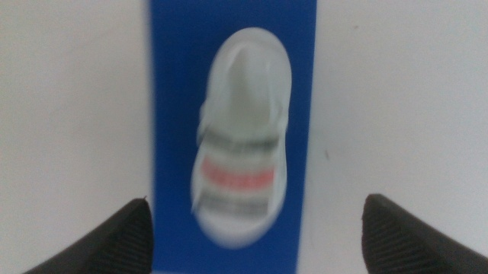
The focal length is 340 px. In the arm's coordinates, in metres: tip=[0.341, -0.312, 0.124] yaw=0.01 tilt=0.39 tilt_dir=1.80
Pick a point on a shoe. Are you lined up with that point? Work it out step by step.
Shoe: pixel (223, 193)
Where the gripper would land: (267, 183)
Error right in the image ≈ -0.027 m
Error up in the image ≈ -0.005 m
Image right, in the arm's axes = (cos(yaw), sin(yaw)) = (cos(0.01), sin(0.01)) = (1.000, 0.010)
Image up, in the arm's axes = (-sin(yaw), cos(yaw)) = (-0.010, 1.000)
Move = error right · image right + error up · image up = -0.027 · (1.000, 0.010) + (-0.005) · (-0.010, 1.000) = (-0.027, -0.005) m
Target = tip + move = (0.341, -0.312) + (-0.027, -0.005) = (0.314, -0.317) m
Distance to move = √((-0.027)² + (-0.005)²) = 0.027 m
Lined up (within 0.02 m)? 0.027 ≥ 0.02, so no
